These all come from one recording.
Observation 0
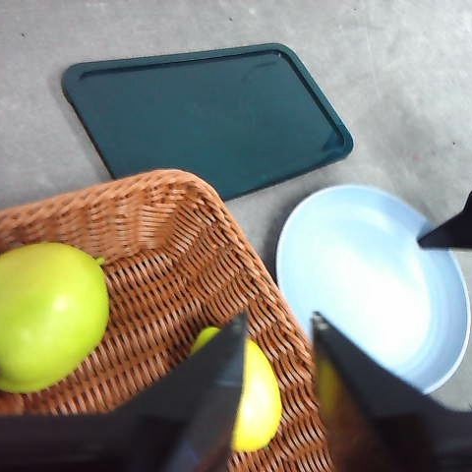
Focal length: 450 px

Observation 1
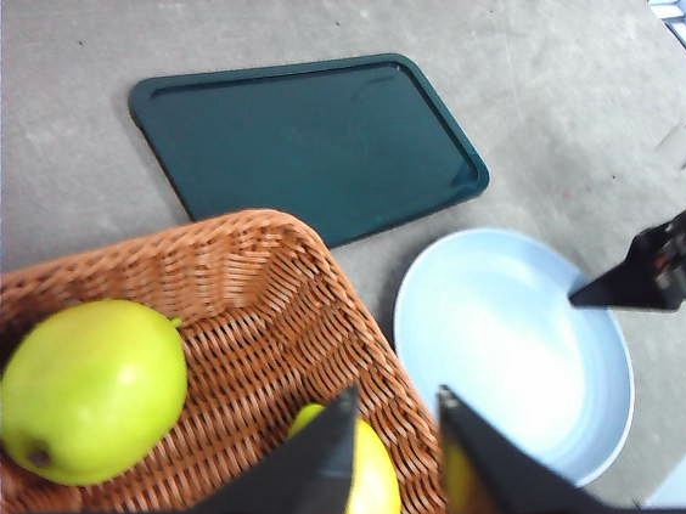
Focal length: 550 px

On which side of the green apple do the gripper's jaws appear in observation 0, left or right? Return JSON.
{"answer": "right"}
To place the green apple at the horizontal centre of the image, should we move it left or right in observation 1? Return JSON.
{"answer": "right"}
